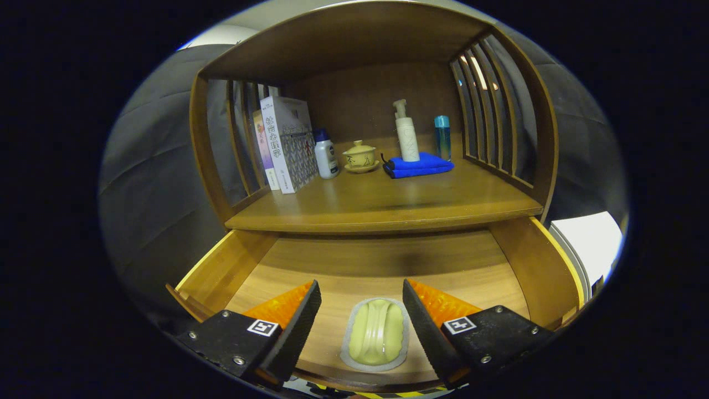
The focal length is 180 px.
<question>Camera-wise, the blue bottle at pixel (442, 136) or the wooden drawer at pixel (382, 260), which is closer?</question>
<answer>the wooden drawer</answer>
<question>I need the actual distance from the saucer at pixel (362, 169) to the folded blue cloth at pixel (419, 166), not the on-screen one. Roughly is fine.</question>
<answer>132 millimeters</answer>
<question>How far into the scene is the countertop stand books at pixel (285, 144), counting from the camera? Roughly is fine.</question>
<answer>330 millimeters</answer>
